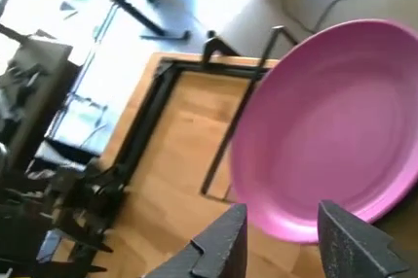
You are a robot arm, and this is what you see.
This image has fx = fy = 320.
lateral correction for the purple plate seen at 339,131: right
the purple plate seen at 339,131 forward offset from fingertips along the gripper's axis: 16 cm
